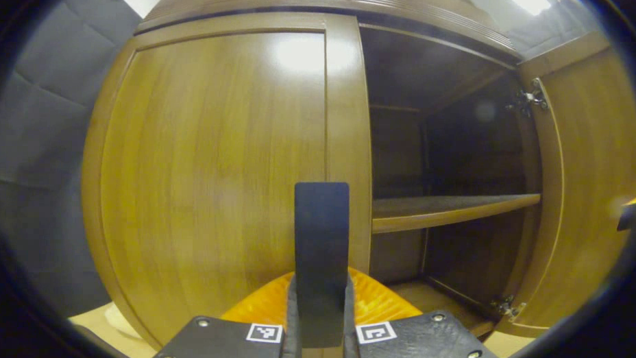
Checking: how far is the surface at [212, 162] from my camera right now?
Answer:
149 mm
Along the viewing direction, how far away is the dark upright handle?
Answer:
110 mm
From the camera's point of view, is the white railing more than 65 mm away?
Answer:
I don't see any white railing in this image.
